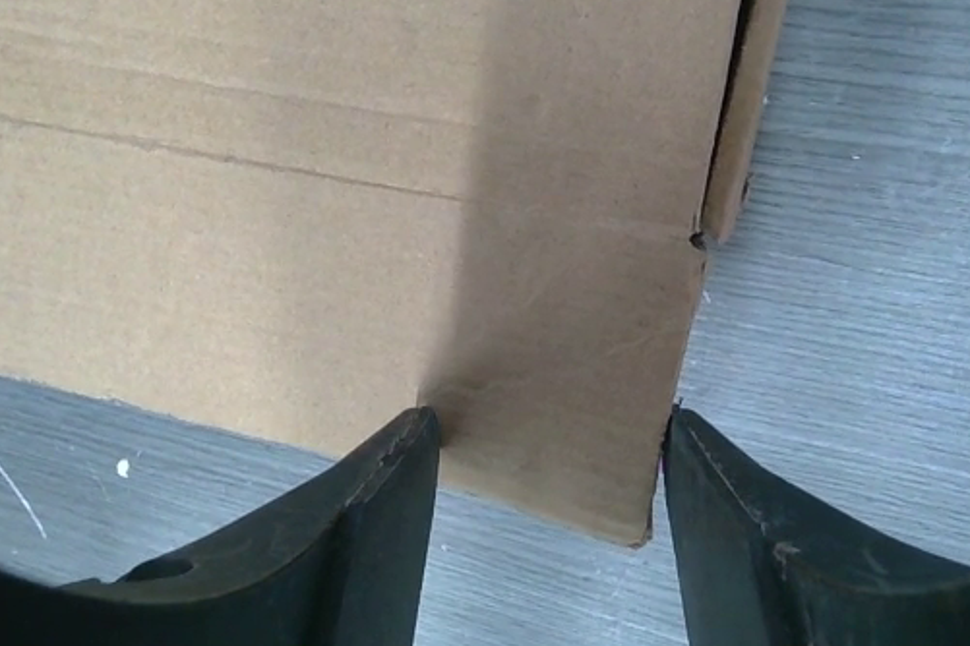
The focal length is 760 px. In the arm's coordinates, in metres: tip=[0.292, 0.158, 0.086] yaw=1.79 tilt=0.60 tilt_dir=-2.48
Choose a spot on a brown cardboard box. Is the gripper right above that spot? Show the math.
Brown cardboard box: at (326, 144)
Spot straight below the gripper: (543, 418)
Offset right in the picture ≈ -0.038 m
Offset up in the picture ≈ 0.053 m
Picture right, in the arm's axes = (cos(yaw), sin(yaw)) = (cos(1.79), sin(1.79)) = (-0.217, 0.976)
Picture up, in the arm's axes = (-sin(yaw), cos(yaw)) = (-0.976, -0.217)
Move = offset right × picture right + offset up × picture up = -0.038 × (-0.217, 0.976) + 0.053 × (-0.976, -0.217) = (-0.043, -0.049) m
New position = tip + move = (0.292, 0.158) + (-0.043, -0.049) = (0.249, 0.109) m
Length of the move = √((-0.043)² + (-0.049)²) = 0.065 m
Lined up (within 0.02 m)? 0.065 ≥ 0.02, so no
